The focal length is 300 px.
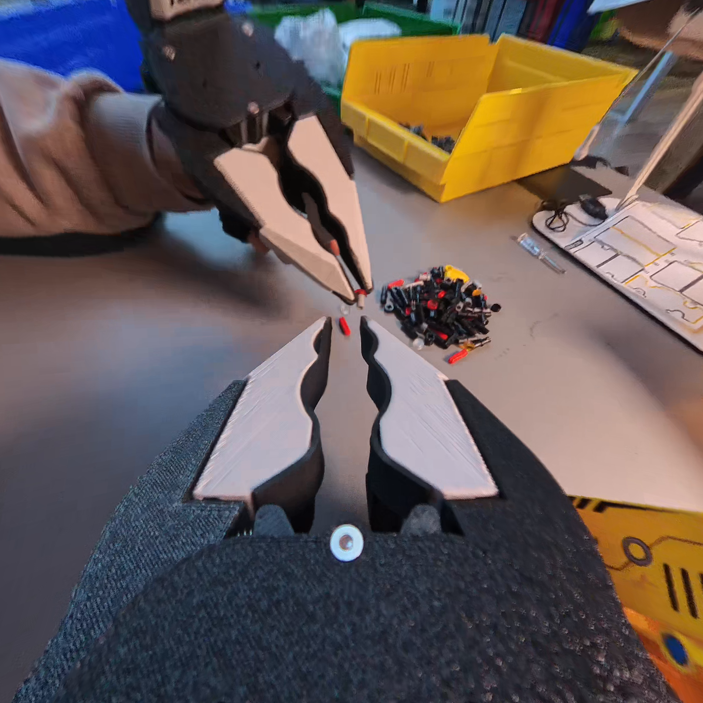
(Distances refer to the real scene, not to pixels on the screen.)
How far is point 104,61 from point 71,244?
1.295 ft

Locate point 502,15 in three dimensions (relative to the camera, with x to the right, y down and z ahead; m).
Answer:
(1.924, -4.260, 3.789)

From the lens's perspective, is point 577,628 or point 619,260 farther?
point 619,260

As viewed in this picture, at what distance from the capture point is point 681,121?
0.256 meters

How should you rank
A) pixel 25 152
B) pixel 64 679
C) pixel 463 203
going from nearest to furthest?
pixel 64 679 → pixel 25 152 → pixel 463 203

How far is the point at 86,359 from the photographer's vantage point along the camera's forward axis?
0.199m

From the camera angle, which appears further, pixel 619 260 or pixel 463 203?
pixel 463 203

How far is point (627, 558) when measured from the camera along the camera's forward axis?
0.242 ft

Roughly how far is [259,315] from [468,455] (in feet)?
0.643

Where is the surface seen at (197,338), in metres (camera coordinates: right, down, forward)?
(-0.111, -0.008, 0.215)

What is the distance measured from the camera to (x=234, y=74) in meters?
0.154

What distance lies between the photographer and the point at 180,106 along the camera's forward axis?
145 mm

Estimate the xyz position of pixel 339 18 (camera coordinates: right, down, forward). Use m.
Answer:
(-0.020, -0.600, 0.538)

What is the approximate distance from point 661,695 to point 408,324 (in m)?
0.201

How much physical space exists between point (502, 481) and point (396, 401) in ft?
0.106

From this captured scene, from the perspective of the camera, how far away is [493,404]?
0.199 m

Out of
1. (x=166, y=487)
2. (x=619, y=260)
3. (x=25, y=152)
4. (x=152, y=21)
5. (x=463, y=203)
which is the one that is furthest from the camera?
(x=463, y=203)

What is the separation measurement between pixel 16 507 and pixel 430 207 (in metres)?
0.405

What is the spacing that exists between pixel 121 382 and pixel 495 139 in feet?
1.320

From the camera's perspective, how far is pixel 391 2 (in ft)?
14.140

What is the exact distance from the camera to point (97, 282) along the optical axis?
241 millimetres

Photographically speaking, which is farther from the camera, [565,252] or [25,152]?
[565,252]

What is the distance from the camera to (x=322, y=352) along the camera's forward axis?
0.373 feet
